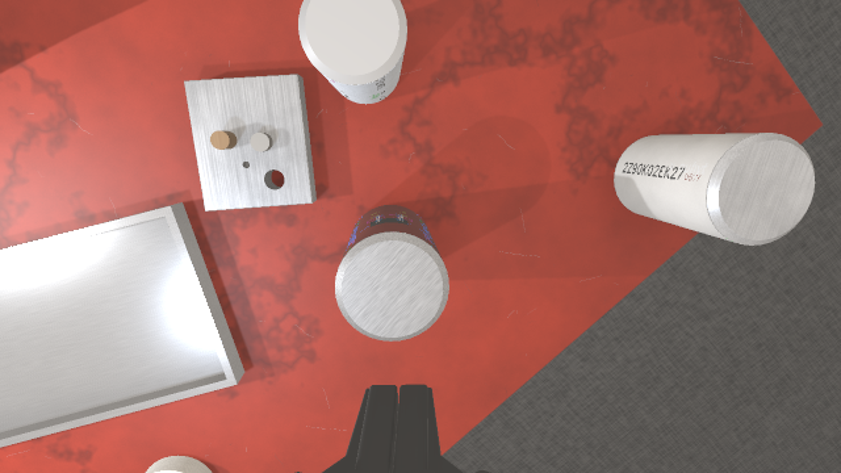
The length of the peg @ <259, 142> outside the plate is 0.010 metres.
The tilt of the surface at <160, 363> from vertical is 90°.
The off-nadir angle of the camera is 12°.
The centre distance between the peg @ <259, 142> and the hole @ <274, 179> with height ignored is 0.028 metres.
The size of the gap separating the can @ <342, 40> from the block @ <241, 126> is 0.021 metres.
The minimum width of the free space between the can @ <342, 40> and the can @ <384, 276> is 0.079 metres.
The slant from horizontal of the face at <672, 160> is 90°.
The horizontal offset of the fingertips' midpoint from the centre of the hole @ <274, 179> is 0.102 metres.
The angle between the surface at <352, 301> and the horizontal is 0°.
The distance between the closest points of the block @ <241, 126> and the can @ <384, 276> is 0.036 metres.
